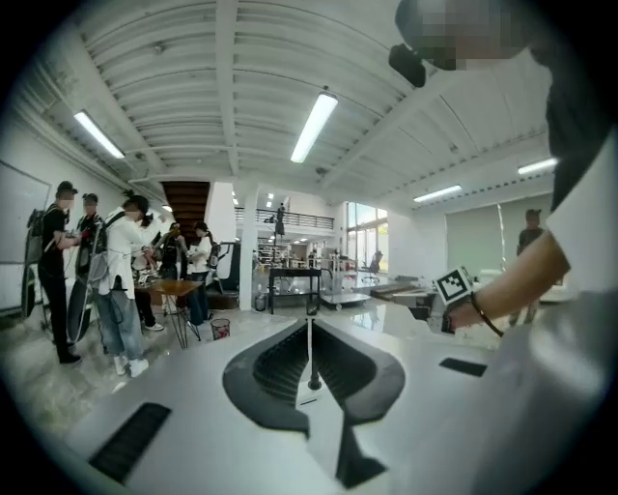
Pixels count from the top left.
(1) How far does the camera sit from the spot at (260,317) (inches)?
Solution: 95 inches.
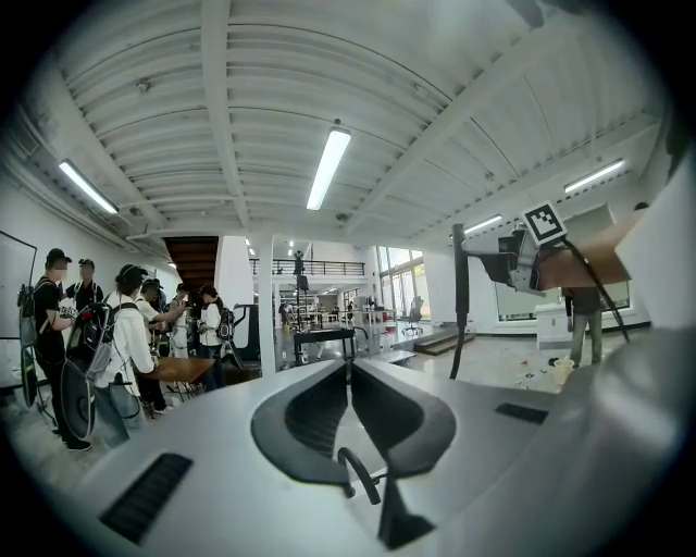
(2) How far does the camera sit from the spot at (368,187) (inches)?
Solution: 90 inches.
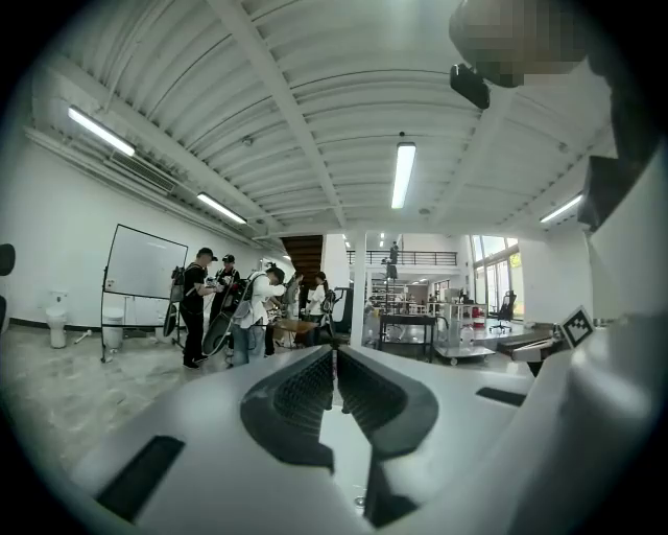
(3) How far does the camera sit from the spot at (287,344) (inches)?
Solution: 126 inches.
